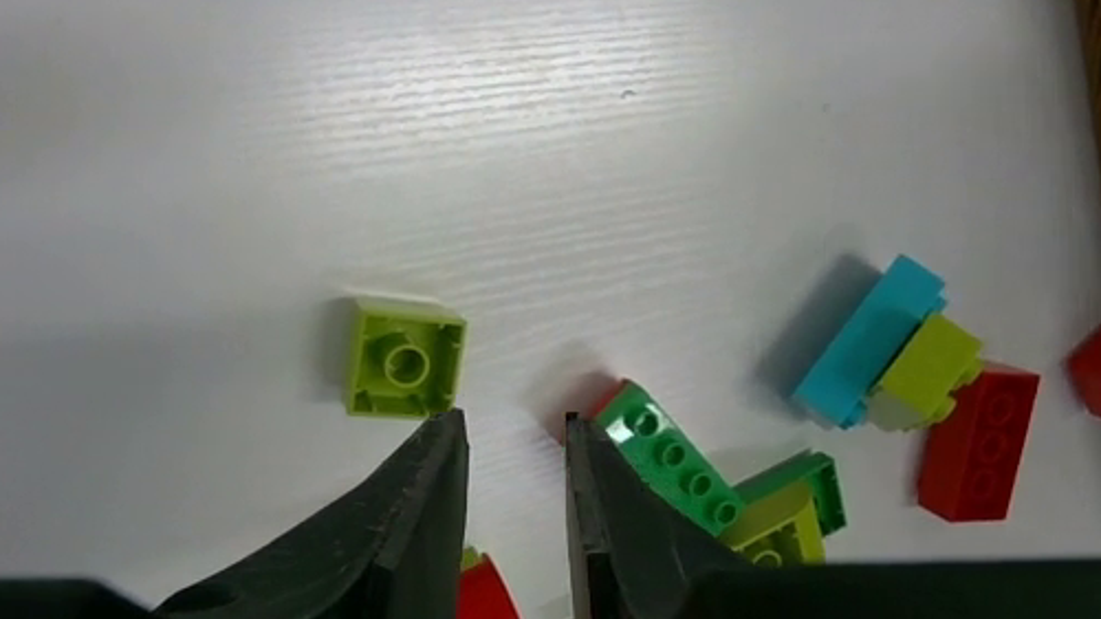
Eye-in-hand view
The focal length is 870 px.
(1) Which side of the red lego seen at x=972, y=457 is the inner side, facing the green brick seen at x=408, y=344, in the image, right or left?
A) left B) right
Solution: A
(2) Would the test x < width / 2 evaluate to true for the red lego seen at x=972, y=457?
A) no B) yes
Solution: A
